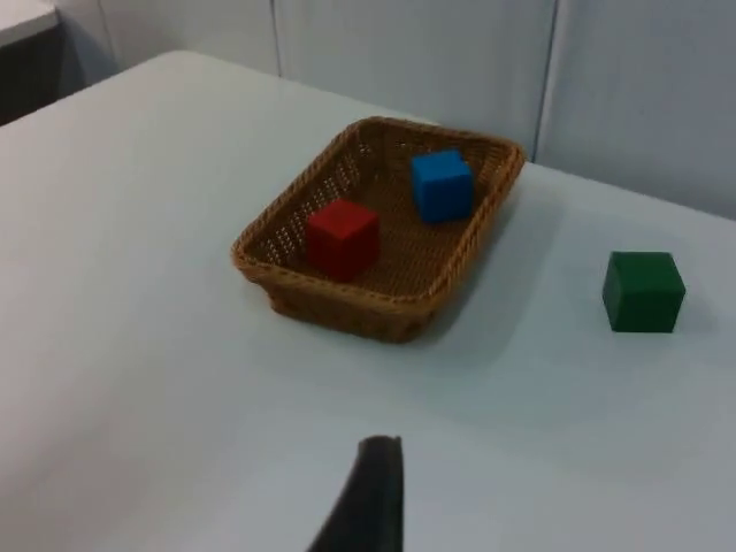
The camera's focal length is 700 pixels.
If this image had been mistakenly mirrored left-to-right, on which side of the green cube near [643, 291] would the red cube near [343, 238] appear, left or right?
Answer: right
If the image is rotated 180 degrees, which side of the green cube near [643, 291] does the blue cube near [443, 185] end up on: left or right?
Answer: right
